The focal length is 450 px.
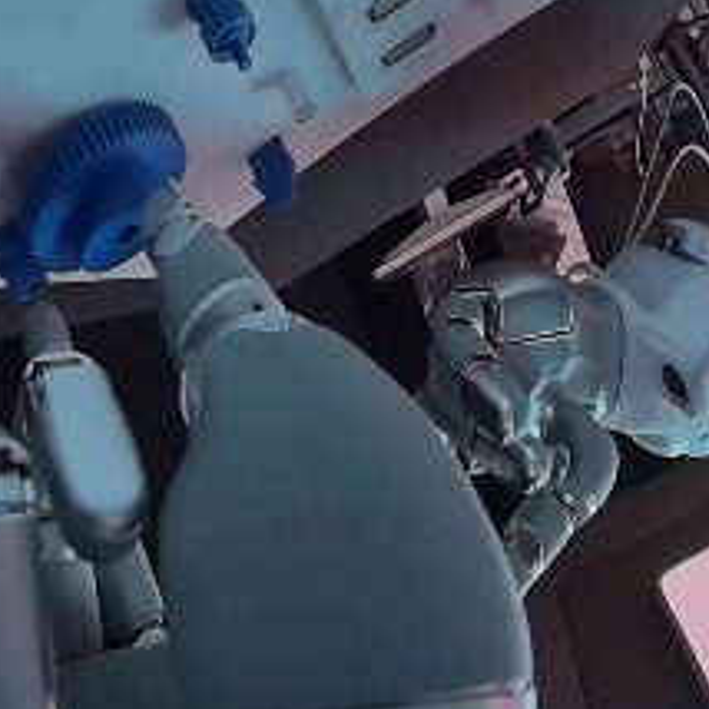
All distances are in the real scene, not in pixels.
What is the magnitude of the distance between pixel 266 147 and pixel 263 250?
20.6 centimetres

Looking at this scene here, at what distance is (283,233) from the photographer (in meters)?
0.389

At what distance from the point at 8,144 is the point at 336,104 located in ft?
0.498

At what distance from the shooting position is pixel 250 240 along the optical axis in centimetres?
34.7

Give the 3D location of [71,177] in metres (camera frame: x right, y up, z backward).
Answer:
(-0.078, 0.043, -0.106)

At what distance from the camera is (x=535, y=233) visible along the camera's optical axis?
5.637ft

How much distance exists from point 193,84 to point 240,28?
0.134 ft

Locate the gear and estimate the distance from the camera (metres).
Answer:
(77, 183), 0.110 metres

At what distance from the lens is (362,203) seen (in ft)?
1.485

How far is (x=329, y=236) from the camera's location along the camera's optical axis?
0.516 m

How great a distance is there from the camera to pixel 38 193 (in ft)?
0.346

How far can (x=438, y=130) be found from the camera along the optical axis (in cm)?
35.9

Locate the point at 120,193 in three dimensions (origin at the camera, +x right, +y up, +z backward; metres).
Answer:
(-0.067, 0.040, -0.118)

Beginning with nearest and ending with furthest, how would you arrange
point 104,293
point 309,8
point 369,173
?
1. point 309,8
2. point 104,293
3. point 369,173

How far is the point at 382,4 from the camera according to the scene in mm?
139

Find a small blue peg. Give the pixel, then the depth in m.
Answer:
[213, 1], 0.097 m

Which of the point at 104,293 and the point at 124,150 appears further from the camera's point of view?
the point at 104,293

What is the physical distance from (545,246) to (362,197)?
148.4 cm
